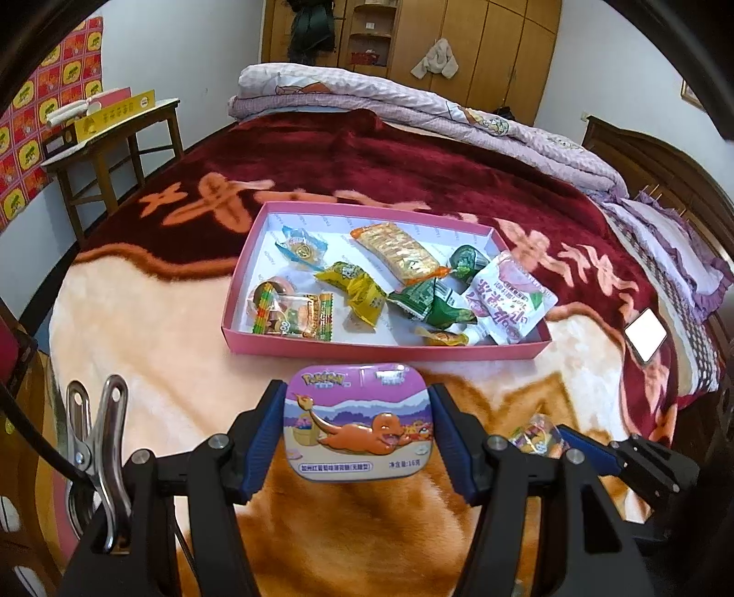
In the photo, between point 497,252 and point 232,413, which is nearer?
point 232,413

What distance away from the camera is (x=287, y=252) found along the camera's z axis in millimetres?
237

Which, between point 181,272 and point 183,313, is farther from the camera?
point 181,272

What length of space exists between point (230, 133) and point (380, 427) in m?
0.80

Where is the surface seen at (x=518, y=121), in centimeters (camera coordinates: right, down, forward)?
(171.5, -201.4, 206.7)

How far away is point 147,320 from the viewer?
0.689 feet

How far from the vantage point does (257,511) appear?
5.30 inches

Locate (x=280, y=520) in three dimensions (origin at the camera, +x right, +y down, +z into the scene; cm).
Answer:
(-4.6, 12.6, 13.3)

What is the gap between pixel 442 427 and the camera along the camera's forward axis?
0.09 meters

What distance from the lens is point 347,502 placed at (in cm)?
14.8

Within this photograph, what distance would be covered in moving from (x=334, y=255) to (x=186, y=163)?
0.43 meters

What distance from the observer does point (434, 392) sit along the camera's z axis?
0.356 feet

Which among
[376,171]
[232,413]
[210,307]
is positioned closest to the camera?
[232,413]

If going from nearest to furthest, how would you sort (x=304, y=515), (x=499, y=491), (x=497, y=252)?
1. (x=499, y=491)
2. (x=304, y=515)
3. (x=497, y=252)

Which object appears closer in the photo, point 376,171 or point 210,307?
point 210,307

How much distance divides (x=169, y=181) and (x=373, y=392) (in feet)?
1.65

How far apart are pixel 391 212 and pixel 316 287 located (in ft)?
0.42

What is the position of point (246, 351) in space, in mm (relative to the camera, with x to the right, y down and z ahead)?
(-81, 28, 197)

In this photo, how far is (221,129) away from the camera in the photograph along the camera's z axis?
74.84 inches

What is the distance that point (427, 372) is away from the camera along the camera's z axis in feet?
0.71

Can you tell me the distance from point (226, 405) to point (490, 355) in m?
0.21

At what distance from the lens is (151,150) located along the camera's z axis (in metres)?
1.02

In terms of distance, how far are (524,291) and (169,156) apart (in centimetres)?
199.0
